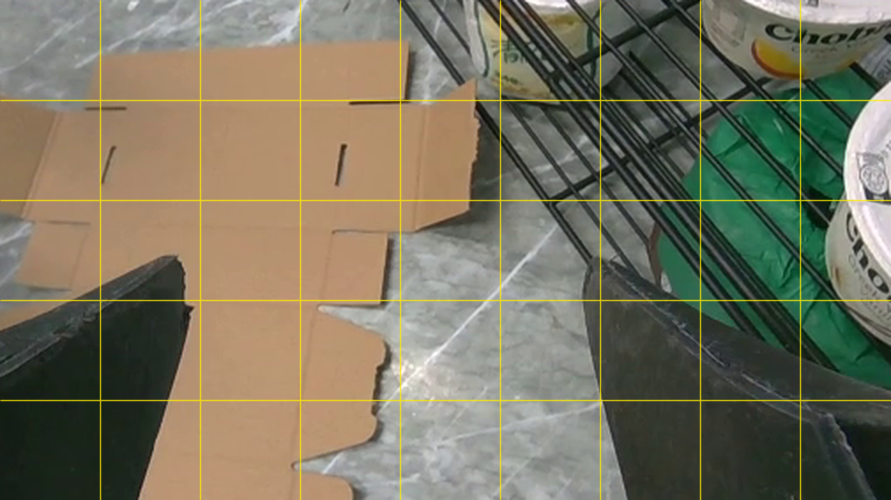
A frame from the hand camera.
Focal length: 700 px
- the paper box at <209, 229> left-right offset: 12.7cm left
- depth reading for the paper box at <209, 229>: 46.0cm
